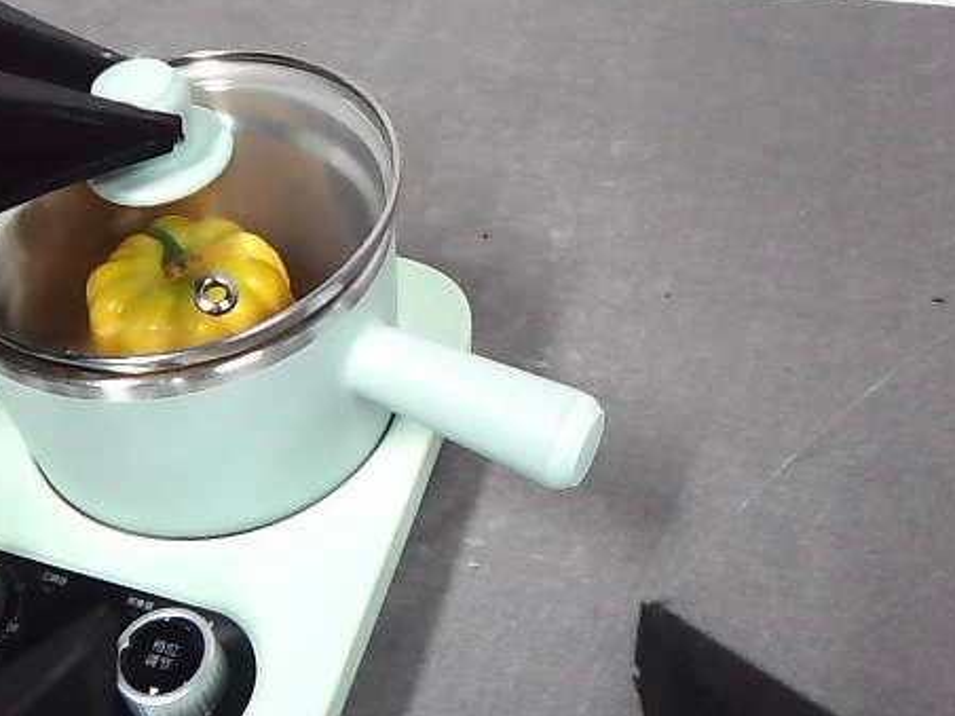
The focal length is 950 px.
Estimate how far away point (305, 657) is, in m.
0.31
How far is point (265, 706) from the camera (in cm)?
30.4
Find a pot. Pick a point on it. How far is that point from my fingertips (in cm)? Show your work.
Where the fingertips would meet: at (381, 639), depth ≈ 12.3 cm
Pot: at (210, 440), depth ≈ 30.3 cm
Ahead = object depth − fingertip depth = 30.3 − 12.3 = 18.0 cm
Right of the fingertips ≈ -5.3 cm
Down from the fingertips ≈ -2.0 cm
Distance = √(ahead² + right² + down²) = √(18.0² + (-5.3)² + (-2.0)²) = 18.9 cm
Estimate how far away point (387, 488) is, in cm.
35.4
